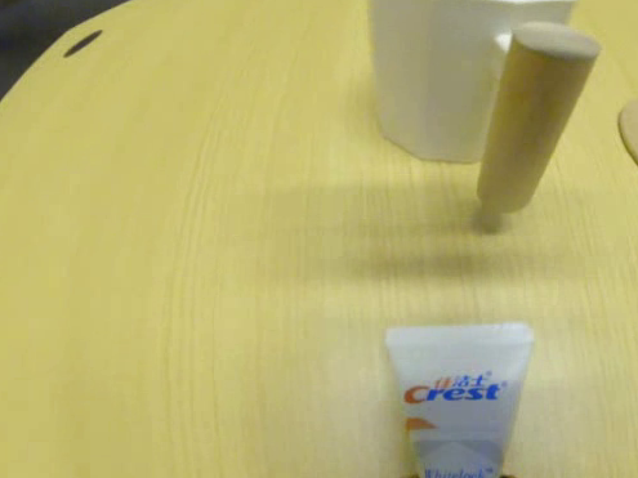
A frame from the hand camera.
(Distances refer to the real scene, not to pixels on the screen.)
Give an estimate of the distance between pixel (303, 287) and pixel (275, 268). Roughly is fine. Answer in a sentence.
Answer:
The distance is about 17 mm.
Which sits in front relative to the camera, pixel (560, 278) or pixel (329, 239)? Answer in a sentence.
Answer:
Pixel (560, 278) is the nearer one.
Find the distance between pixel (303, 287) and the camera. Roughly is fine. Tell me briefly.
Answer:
Estimated at 172 mm.
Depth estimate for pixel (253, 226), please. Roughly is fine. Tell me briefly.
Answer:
About 194 mm.
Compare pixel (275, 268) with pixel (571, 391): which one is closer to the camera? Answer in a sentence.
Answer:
The nearer one is pixel (571, 391).
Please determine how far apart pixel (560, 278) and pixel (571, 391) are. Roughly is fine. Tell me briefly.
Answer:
54 mm or so.
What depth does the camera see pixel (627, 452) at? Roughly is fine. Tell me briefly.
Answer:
Somewhere near 107 mm.
